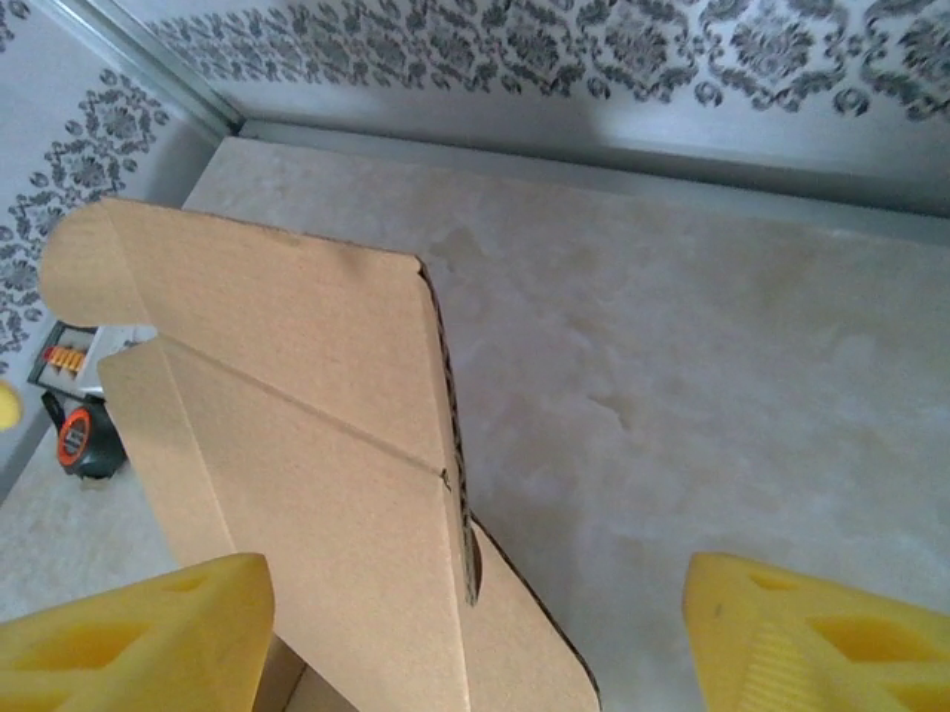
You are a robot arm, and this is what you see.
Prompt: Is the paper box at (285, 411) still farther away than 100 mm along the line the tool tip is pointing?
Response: No.

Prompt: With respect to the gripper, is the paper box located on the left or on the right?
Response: left

